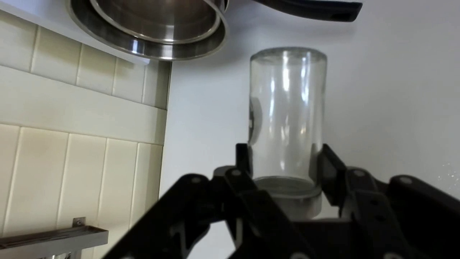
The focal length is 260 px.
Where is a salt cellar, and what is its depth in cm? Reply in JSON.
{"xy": [287, 115], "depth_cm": 14.5}
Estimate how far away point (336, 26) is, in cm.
45.6
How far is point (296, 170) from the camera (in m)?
0.143
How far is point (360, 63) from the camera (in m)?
0.425
